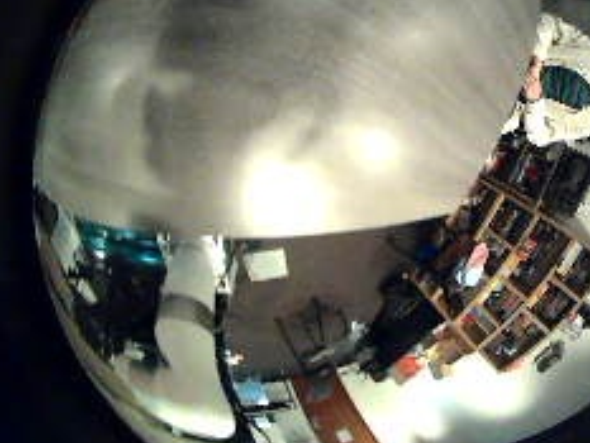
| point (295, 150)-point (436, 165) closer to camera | point (295, 150) |
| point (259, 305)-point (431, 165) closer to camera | point (431, 165) |
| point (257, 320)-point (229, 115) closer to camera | point (229, 115) |
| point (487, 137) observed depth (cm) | 23.4 |
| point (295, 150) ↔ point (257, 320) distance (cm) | 203.7 |
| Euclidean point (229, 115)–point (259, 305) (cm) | 181.0 |
